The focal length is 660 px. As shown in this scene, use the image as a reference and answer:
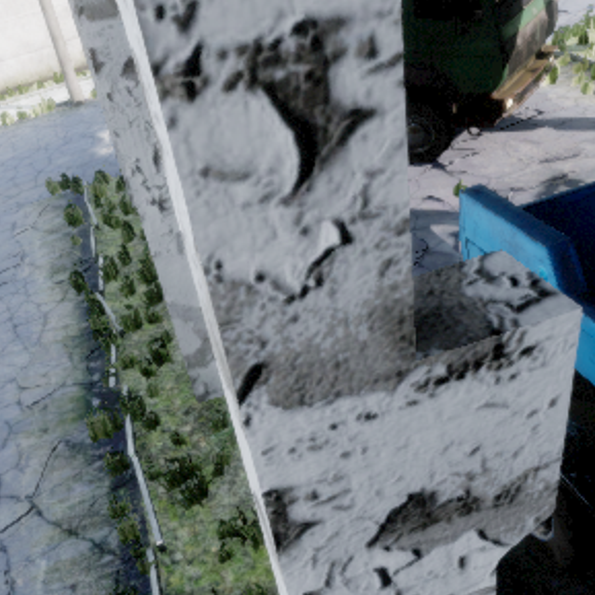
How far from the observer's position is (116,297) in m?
11.7

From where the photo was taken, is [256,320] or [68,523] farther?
[68,523]

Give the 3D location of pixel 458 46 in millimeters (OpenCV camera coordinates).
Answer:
(2645, -4272, 12579)

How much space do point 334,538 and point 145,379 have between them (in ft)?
27.0

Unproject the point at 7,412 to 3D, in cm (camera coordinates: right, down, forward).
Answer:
(-439, 174, 927)

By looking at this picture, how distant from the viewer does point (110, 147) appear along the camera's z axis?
1890 centimetres

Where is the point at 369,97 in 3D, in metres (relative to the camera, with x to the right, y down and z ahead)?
(0.10, -0.31, 1.12)

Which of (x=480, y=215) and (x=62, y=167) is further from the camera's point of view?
(x=62, y=167)

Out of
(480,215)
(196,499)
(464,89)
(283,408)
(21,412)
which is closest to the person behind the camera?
(283,408)

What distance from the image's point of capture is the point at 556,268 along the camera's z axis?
4739 mm

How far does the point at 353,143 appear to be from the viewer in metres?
1.15

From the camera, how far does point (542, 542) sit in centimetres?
614

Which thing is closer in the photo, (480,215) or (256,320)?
(256,320)

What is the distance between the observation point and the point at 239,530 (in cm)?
680

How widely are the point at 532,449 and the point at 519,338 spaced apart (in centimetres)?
37

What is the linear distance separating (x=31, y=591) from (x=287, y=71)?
717 cm

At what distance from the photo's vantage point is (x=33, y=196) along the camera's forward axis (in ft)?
54.8

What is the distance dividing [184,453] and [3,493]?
2442 millimetres

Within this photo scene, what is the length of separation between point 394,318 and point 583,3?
2329 cm

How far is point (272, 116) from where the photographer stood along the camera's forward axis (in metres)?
1.08

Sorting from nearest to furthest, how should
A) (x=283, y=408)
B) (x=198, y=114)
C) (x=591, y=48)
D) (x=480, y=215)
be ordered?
(x=198, y=114)
(x=283, y=408)
(x=480, y=215)
(x=591, y=48)

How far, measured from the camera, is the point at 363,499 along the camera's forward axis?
1607 millimetres

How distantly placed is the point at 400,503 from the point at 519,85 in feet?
41.8
